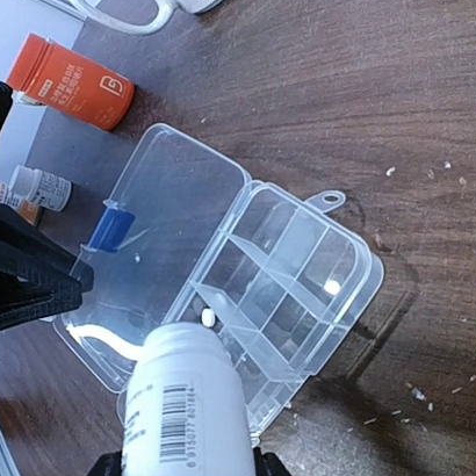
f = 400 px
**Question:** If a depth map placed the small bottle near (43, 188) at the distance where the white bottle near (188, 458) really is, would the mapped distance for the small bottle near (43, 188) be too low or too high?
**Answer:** Too low.

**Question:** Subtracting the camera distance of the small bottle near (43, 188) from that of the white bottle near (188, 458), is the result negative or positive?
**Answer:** Negative.

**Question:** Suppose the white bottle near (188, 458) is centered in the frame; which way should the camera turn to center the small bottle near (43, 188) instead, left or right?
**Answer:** Left.

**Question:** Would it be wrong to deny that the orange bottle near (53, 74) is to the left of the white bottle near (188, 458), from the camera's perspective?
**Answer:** Yes.

